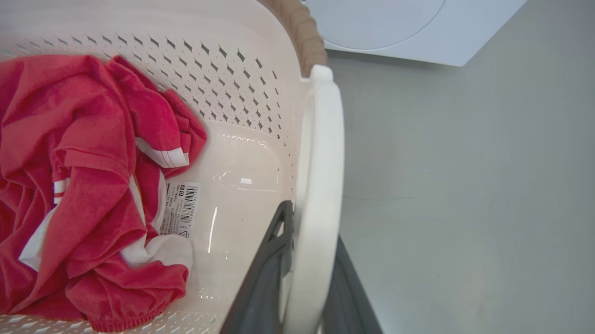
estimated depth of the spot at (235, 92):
0.170 metres
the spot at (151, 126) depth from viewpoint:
0.180 metres
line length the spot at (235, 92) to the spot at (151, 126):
0.075 metres
